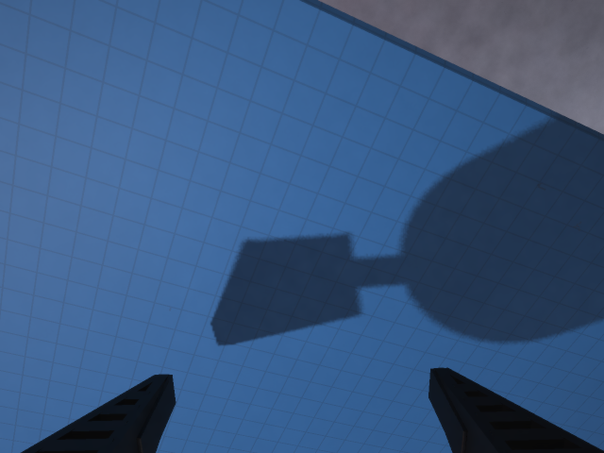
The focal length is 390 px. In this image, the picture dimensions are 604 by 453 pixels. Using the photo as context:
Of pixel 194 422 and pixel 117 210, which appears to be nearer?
pixel 117 210

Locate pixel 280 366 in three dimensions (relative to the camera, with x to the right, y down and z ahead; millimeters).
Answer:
(-8, 53, 149)

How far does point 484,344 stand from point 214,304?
10.4 cm

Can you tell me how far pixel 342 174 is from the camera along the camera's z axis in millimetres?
118

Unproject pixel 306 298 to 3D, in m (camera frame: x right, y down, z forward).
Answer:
(0.001, 0.025, 0.137)

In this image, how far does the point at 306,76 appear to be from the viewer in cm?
10.5

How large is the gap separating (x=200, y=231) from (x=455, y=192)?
0.081m

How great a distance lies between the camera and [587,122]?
2.653 feet

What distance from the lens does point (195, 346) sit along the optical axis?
0.467 feet

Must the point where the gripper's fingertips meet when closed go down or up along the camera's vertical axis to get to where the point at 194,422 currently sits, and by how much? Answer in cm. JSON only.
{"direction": "down", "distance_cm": 2.9}

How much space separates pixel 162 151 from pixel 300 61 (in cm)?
4.5

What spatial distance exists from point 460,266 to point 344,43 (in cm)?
8.2

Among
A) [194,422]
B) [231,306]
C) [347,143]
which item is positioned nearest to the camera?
[347,143]

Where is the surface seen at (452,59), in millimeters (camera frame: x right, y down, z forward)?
(282, -312, 736)

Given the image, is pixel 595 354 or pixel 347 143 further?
pixel 595 354

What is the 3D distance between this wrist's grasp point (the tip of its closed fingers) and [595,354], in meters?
0.124

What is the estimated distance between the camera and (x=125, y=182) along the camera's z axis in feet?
0.374

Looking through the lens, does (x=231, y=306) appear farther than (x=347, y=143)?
Yes

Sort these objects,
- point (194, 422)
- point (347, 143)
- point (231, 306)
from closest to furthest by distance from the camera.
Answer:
point (347, 143), point (231, 306), point (194, 422)

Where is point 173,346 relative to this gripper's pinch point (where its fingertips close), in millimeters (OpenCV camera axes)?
(-46, -7, 18)

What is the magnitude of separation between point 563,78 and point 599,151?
81.5 cm

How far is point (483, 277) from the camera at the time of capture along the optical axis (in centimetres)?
13.8

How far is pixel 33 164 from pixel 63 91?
2.3cm

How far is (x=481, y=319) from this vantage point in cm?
14.7

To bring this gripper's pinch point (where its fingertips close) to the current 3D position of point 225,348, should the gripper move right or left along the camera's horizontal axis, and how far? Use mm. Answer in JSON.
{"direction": "left", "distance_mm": 28}

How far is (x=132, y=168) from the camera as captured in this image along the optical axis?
0.368ft

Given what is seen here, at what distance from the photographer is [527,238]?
0.132m
